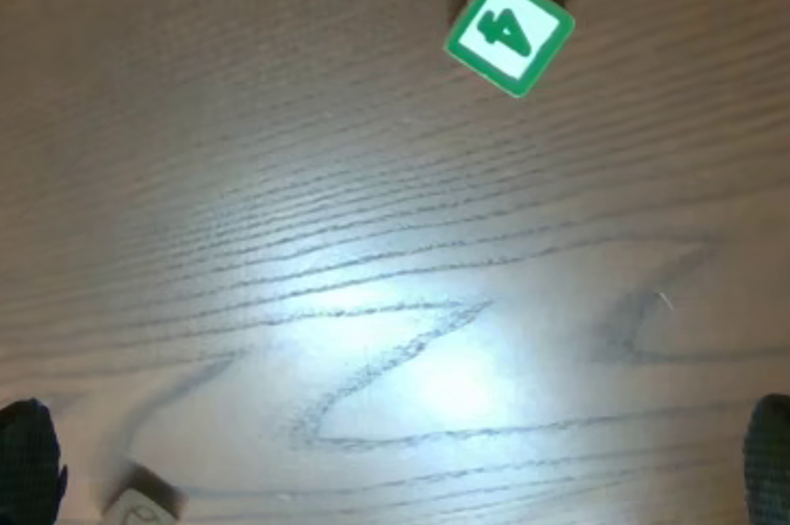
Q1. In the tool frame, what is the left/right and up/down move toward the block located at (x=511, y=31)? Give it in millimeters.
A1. 35 millimeters right, 27 millimeters up

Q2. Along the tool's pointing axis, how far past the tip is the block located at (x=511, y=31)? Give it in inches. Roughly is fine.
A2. approx. 6 inches

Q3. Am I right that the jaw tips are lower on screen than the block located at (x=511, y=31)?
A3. yes

